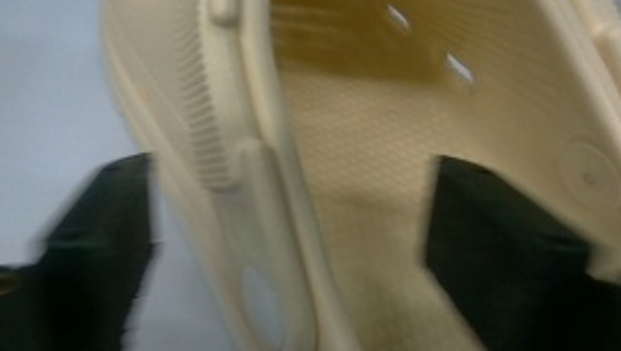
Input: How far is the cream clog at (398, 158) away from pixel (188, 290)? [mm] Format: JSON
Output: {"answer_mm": 74}
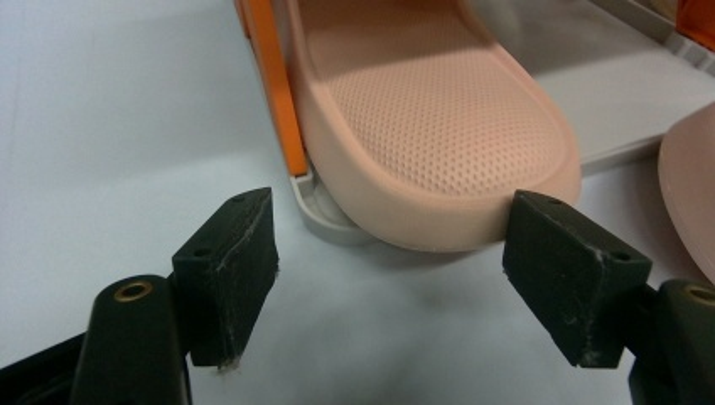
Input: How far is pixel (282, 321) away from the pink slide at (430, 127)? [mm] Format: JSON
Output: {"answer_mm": 81}
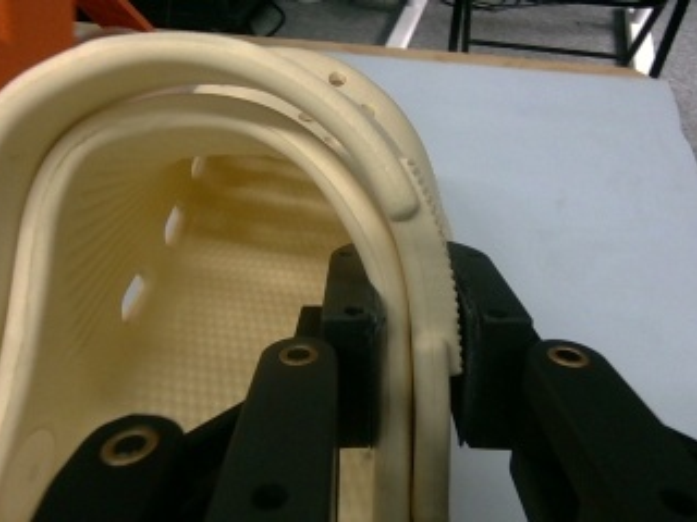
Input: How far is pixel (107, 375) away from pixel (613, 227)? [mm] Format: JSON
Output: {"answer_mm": 235}
